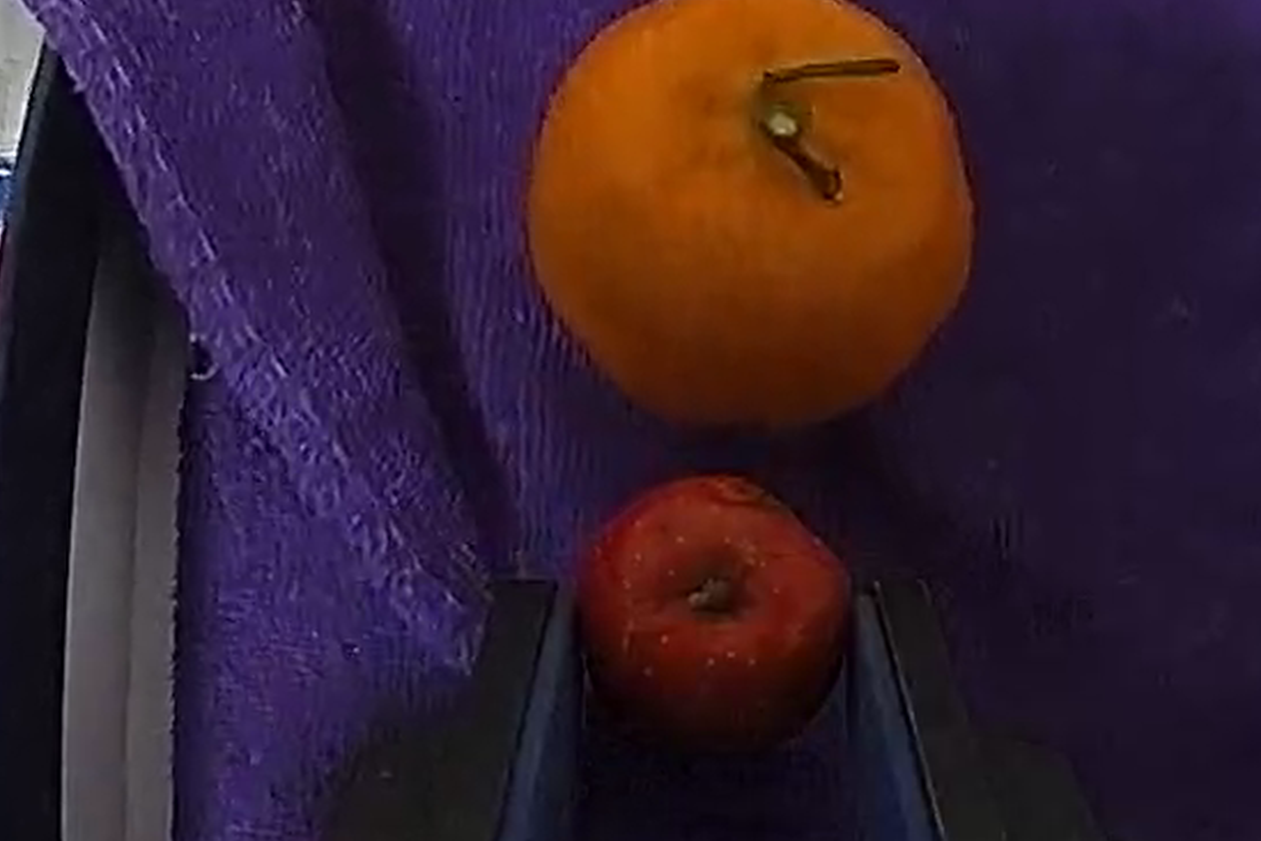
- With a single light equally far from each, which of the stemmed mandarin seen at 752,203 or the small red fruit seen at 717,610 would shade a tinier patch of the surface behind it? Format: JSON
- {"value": "the small red fruit"}
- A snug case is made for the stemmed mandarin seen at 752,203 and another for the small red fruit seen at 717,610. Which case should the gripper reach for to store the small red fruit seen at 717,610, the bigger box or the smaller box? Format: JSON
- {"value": "the smaller box"}
